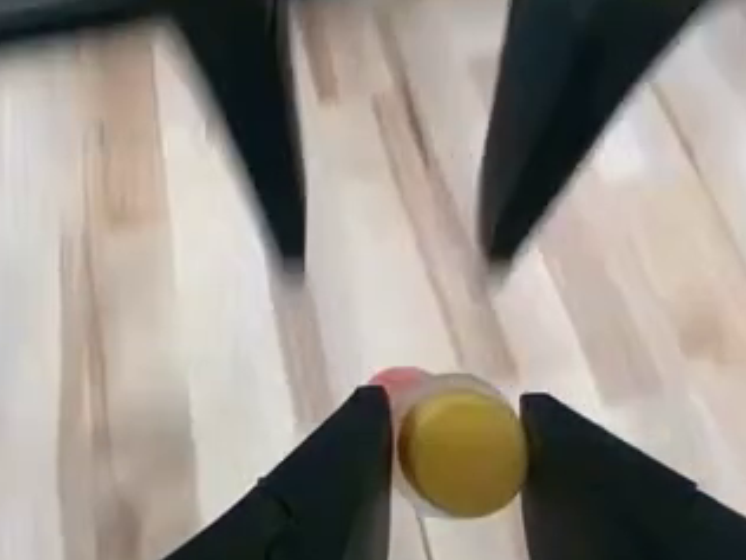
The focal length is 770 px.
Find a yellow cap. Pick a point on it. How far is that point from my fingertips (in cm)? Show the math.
Where the fingertips would meet: pixel (455, 422), depth ~ 11.0 cm
Yellow cap: pixel (463, 457), depth ~ 9.5 cm
Ahead = object depth - fingertip depth = 9.5 - 11.0 = -1.5 cm
Right of the fingertips ~ 0.0 cm
Down from the fingertips ~ 0.2 cm
Total distance = sqrt(ahead**2 + right**2 + down**2) = sqrt((-1.5)**2 + 0.0**2 + 0.2**2) = 1.5 cm
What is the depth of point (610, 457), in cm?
8.2
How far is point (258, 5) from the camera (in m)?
0.102
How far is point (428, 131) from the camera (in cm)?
41.1
